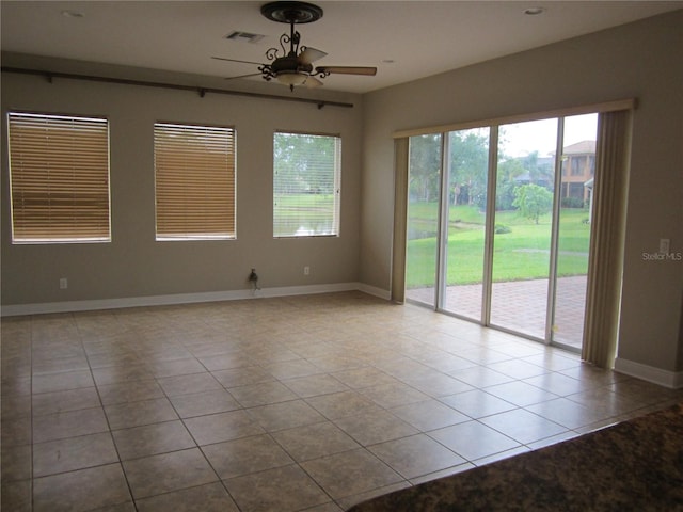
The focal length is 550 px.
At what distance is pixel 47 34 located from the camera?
504 cm

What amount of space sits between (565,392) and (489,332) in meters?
1.71

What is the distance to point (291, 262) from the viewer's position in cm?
755

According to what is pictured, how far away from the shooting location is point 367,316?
6.42 m

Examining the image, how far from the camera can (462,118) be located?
6039 millimetres

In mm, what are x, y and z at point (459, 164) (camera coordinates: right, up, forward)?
(1348, 1043, 6254)

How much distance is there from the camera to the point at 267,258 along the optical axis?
7.36 m

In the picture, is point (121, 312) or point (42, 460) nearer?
point (42, 460)

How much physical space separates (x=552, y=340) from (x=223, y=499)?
12.2 ft

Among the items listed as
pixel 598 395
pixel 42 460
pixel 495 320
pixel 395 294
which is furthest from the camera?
pixel 395 294

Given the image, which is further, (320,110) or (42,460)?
(320,110)

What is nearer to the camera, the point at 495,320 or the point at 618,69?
the point at 618,69

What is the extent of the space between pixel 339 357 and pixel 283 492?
86.1 inches

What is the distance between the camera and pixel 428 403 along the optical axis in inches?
149

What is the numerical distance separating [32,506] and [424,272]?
509 centimetres

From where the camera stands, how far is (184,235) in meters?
6.84

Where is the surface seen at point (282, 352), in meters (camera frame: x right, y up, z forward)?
(-0.53, -0.87, 4.94)

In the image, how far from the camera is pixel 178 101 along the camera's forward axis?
6.58 meters

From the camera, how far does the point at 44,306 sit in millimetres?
6160

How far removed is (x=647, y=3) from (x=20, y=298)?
21.3 ft

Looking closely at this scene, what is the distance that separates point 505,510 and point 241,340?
467 centimetres

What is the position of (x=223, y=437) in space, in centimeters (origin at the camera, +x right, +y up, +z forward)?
(-69, -107, 321)

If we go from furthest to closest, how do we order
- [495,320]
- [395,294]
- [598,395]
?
[395,294]
[495,320]
[598,395]
